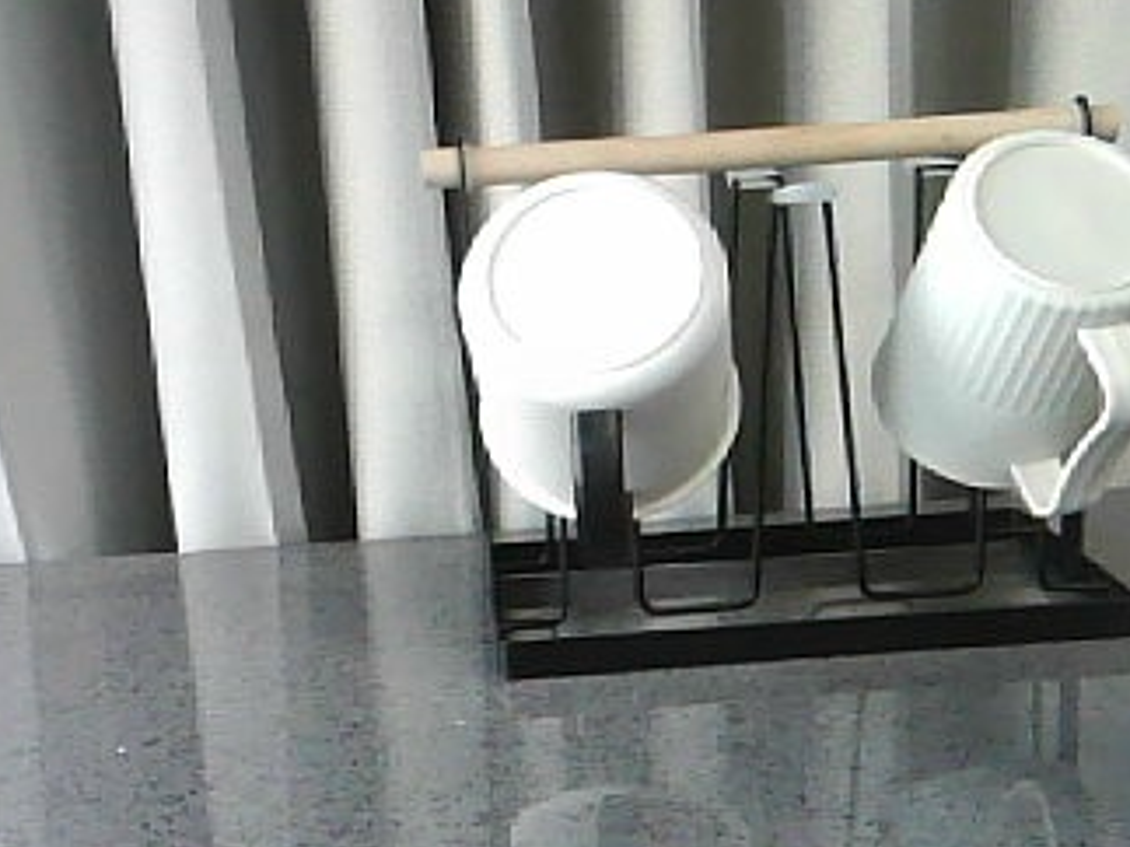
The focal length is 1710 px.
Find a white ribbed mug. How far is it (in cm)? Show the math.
Position in the image: (1016, 376)
Endpoints: (973, 484), (1113, 148)
Size in the image = √((1113 - 973)² + (484 - 148)²) = 364 px
Real size ≈ 11.8 cm
Distance = focal length · real size / size in the image = 1710 · 11.8 / 364 = 55.4 cm
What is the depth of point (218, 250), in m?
0.740
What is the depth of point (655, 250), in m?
0.538
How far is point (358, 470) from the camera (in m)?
0.784
